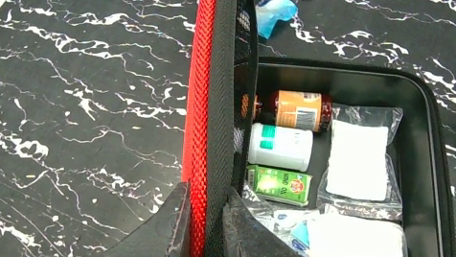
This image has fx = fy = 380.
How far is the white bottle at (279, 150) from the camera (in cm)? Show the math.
True size ≈ 4.2 cm
Endpoints: (277, 166), (283, 127)
Size in pixels = √((283 - 277)² + (166 - 127)²) = 39 px
Depth = focal length × true size / size in pixels = 380 × 4.2 / 39 = 40.9 cm
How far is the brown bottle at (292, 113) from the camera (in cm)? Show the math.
True size ≈ 3.9 cm
Endpoints: (291, 127), (294, 92)
Size in pixels = √((294 - 291)² + (127 - 92)²) = 35 px
Depth = focal length × true size / size in pixels = 380 × 3.9 / 35 = 42.3 cm
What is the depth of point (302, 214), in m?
0.401
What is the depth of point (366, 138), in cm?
43.0
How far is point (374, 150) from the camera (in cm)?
42.3
